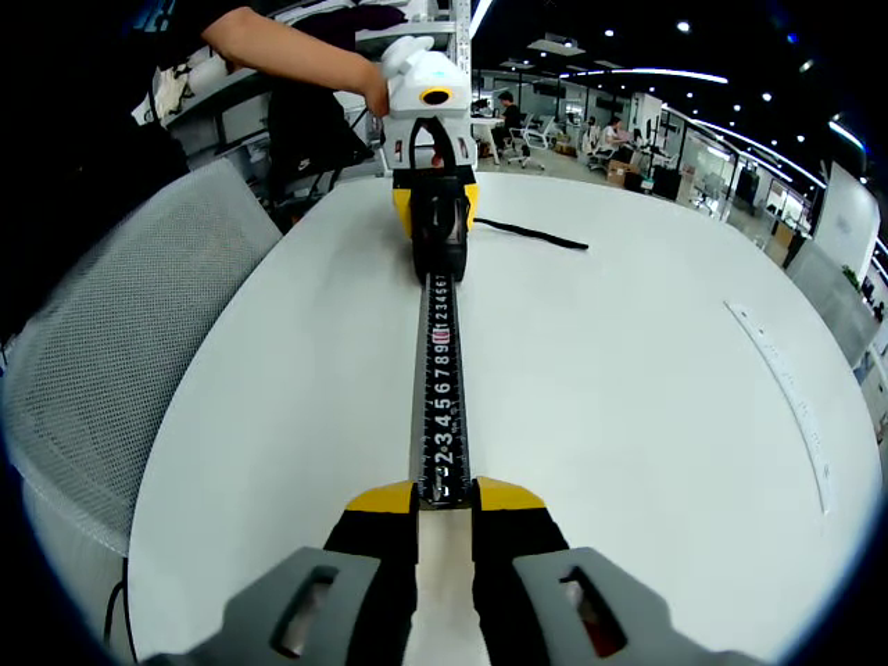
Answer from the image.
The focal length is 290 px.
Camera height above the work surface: 14.4cm.
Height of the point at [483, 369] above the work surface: 0.0cm.
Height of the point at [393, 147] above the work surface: 10.6cm.
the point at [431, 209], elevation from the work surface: 6.5cm.
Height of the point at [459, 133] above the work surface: 11.6cm.
